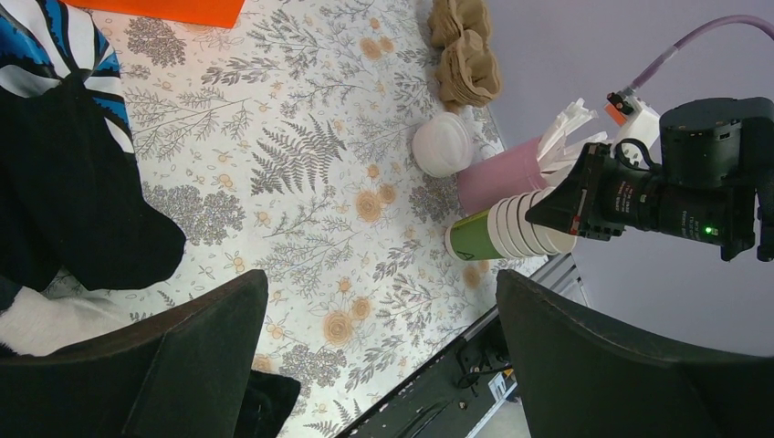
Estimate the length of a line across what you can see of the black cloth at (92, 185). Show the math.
Actual size ≈ 15.2 cm
Opposite edges: (92, 99), (92, 288)
Size in pixels = 288 - 99 = 189 px
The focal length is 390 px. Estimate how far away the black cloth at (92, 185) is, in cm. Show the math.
Distance from the camera = focal length · actual size / size in pixels = 390 · 15.2 / 189 = 31.4 cm
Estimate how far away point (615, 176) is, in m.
0.39
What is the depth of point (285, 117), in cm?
50.8
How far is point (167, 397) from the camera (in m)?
0.08
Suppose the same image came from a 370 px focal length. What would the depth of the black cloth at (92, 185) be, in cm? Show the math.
Distance from the camera = focal length · actual size / size in pixels = 370 · 15.2 / 189 = 29.8 cm
